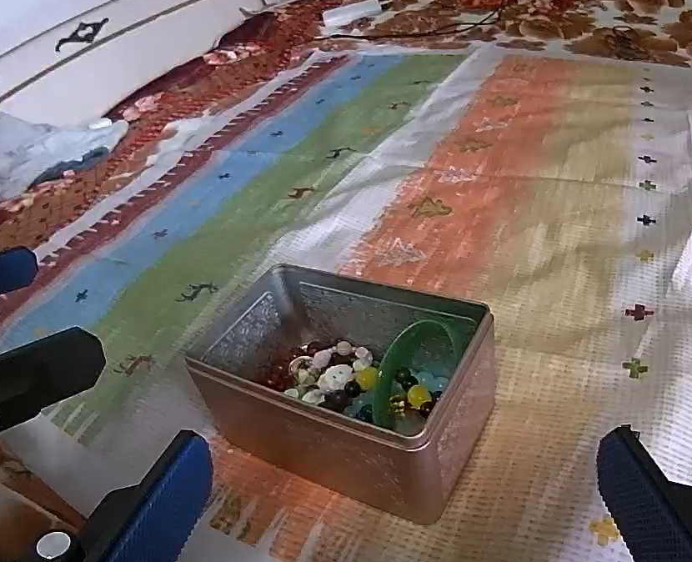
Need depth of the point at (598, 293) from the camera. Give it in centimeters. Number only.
33.0
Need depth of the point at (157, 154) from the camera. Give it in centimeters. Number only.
74.4
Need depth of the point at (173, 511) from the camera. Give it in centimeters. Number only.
9.2
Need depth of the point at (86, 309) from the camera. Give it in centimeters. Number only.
44.0
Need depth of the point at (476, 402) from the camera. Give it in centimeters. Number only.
24.3
